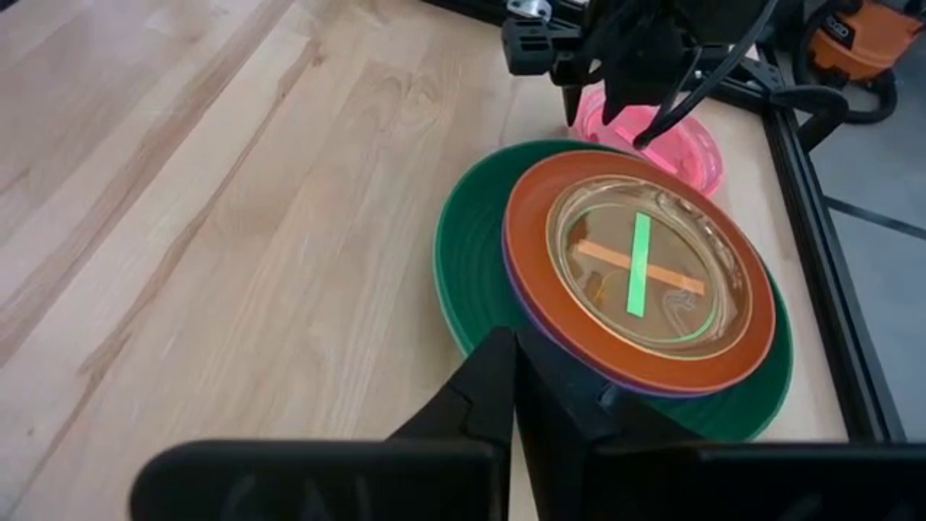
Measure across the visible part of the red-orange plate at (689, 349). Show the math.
Real span ~ 19.4 cm
Opposite edges: (533, 167), (742, 377)
Span in pixels = sqrt((742 - 533)**2 + (377 - 167)**2) = 296 px
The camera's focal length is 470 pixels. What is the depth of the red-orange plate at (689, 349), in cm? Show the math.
Depth = focal length * real span / span in pixels = 470 * 19.4 / 296 = 30.8 cm
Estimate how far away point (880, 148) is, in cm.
216.5
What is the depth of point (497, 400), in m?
0.069
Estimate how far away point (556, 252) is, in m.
0.323
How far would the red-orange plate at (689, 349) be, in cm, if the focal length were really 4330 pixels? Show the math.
Depth = focal length * real span / span in pixels = 4330 * 19.4 / 296 = 283.8 cm
